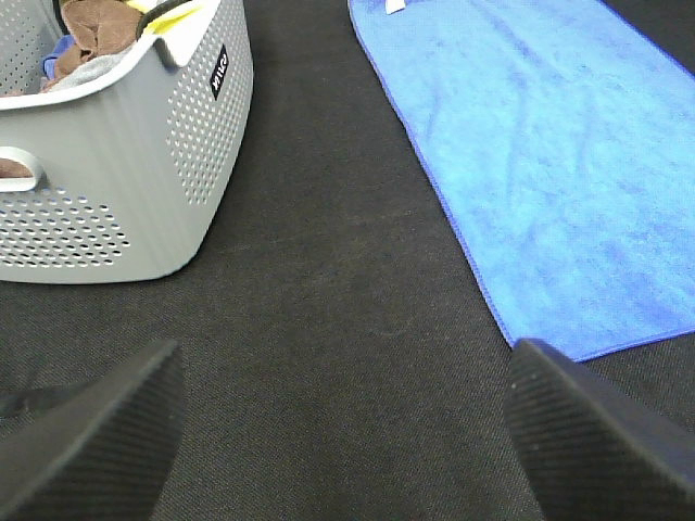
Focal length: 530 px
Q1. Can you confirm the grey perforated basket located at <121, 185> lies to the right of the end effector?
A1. no

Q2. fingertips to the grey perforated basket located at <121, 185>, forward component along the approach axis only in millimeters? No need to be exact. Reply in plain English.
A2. The grey perforated basket located at <121, 185> lies ahead of the gripper tips, along the gripper axis, by 250 millimetres.

